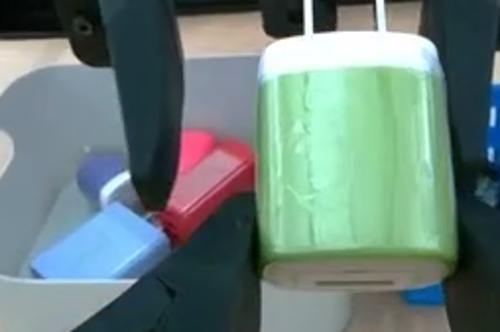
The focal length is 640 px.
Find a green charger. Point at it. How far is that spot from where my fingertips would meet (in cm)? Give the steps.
Where the fingertips would meet: at (345, 214), depth: about 11.0 cm
Green charger: at (355, 167), depth: about 8.9 cm
Ahead = object depth - fingertip depth = 8.9 - 11.0 = -2.1 cm
Right of the fingertips: about -0.1 cm
Down from the fingertips: about -1.0 cm
Straight-line distance = sqrt(ahead^2 + right^2 + down^2) = sqrt((-2.1)^2 + (-0.1)^2 + (-1.0)^2) = 2.3 cm
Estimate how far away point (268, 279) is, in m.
0.095
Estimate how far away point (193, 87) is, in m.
0.361
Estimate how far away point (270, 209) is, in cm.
9.0
